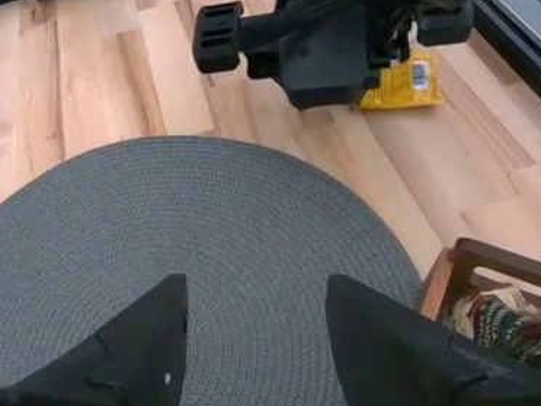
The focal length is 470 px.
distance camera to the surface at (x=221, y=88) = 17.0 in
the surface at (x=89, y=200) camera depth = 14.5 in
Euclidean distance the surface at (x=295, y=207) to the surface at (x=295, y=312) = 3.2 in
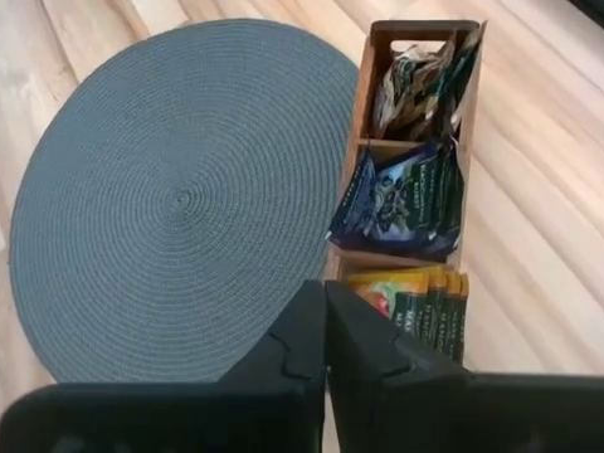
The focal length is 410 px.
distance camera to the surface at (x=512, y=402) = 1.4 in
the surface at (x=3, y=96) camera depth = 17.6 in
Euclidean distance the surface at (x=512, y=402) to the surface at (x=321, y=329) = 1.7 in
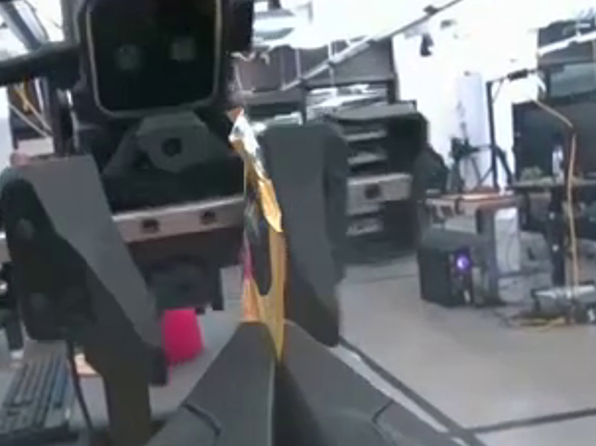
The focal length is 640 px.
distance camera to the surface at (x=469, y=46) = 209.3 in
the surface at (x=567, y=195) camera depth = 192.9 in
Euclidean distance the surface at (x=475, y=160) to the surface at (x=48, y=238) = 212.9 in
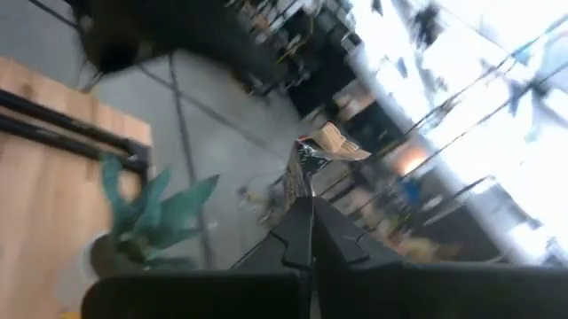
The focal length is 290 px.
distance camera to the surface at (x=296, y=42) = 183.8 in
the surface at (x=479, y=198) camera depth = 121.5 in
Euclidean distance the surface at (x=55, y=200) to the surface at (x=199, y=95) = 117.9 in
